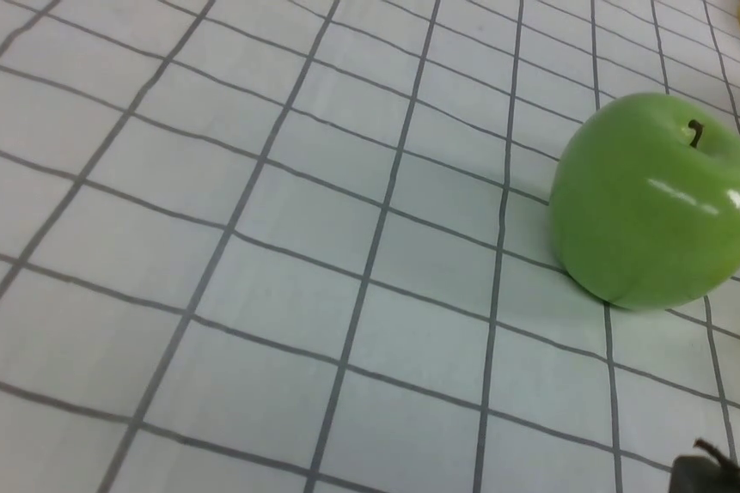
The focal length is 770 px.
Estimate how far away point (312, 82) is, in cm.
33.7
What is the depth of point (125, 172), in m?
0.265
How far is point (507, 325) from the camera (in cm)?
28.6
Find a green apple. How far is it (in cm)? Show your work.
Location: (657, 203)
Opposite edges: (593, 294), (712, 118)
Size in pixels = sqrt((712 - 593)**2 + (294 - 118)**2) = 212 px
True size ~ 7.9 cm
Depth = focal length * true size / size in pixels = 770 * 7.9 / 212 = 28.7 cm
